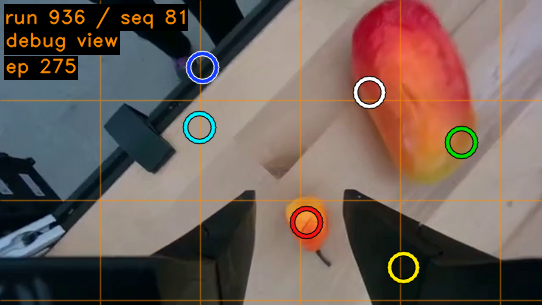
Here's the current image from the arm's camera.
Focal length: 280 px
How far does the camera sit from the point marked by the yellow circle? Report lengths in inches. 2.6 inches
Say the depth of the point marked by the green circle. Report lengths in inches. 6.0 inches
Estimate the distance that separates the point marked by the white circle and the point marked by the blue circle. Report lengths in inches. 5.2 inches
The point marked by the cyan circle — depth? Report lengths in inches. 8.4 inches
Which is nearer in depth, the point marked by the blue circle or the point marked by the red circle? the point marked by the red circle
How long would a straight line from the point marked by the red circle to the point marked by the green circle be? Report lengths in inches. 3.9 inches
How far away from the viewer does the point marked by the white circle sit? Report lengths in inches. 6.7 inches
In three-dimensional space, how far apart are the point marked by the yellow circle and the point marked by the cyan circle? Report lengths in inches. 7.0 inches
